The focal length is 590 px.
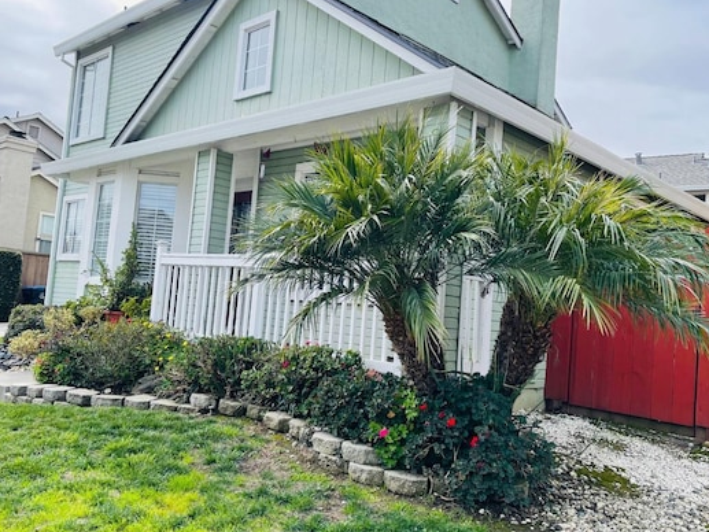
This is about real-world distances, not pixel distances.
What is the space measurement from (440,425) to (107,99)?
466 inches

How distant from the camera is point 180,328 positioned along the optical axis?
7.28 m

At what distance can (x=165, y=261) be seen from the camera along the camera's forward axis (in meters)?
7.69

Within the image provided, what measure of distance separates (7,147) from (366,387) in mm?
18934

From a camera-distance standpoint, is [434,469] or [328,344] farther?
[328,344]

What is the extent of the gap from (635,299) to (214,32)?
7.69 metres

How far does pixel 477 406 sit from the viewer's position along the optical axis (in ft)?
13.5

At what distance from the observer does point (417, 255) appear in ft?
13.4

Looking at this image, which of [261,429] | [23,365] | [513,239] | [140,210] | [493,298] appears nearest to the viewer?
[513,239]

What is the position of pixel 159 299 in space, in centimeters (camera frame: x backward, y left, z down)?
(-774, 254, 44)

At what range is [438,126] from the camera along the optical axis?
5.38 metres

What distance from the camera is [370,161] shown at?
3997 mm

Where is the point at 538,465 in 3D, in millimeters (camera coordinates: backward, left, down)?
(-4091, -1254, 1360)

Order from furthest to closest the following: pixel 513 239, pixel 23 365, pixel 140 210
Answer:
1. pixel 140 210
2. pixel 23 365
3. pixel 513 239

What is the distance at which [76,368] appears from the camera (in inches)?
262

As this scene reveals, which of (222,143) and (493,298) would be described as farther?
(222,143)

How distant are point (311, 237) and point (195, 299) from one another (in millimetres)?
3740

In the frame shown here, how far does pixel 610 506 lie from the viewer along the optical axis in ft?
13.5

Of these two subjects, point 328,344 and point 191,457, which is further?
point 328,344

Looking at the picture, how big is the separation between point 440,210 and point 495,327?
299 centimetres

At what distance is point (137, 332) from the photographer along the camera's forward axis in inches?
274

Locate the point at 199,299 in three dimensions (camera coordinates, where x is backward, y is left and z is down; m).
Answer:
(-7.08, 1.85, 0.40)

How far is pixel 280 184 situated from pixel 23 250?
59.6 feet
